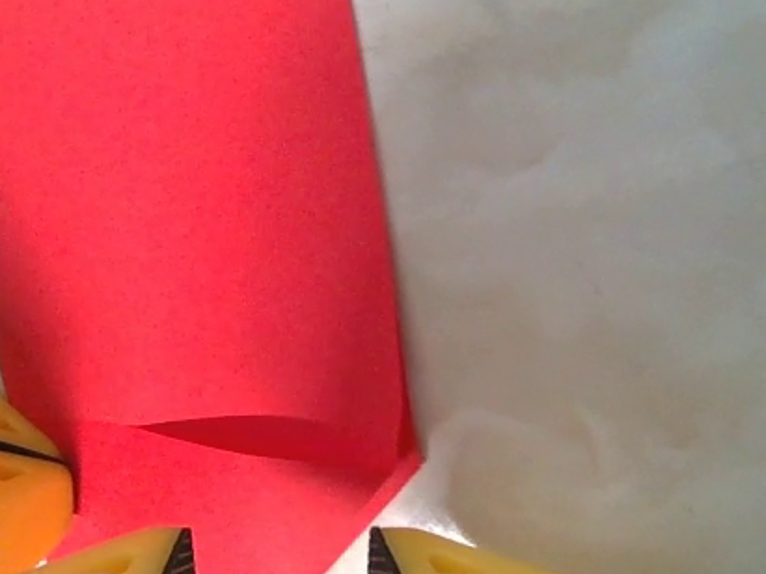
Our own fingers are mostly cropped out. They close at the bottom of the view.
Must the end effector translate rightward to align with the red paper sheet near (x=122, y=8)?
No

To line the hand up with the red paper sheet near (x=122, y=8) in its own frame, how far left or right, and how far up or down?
Left 2.5 cm, up 6.2 cm

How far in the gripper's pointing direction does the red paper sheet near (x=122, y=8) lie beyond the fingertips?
About 5.2 cm

